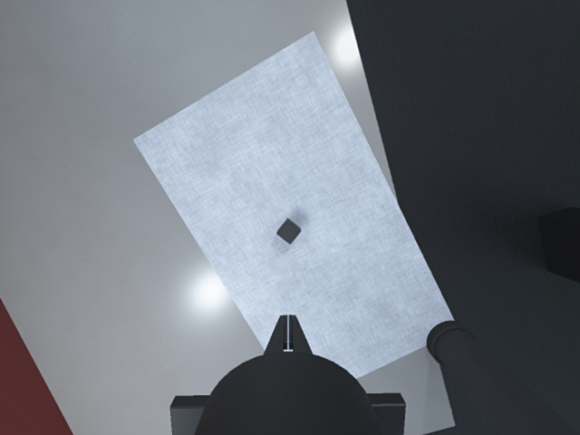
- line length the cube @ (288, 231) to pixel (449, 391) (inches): 63.9
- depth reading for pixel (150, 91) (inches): 17.3
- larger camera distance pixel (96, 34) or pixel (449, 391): pixel (449, 391)
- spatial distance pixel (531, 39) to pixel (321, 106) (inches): 54.1
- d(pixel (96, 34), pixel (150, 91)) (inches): 4.8
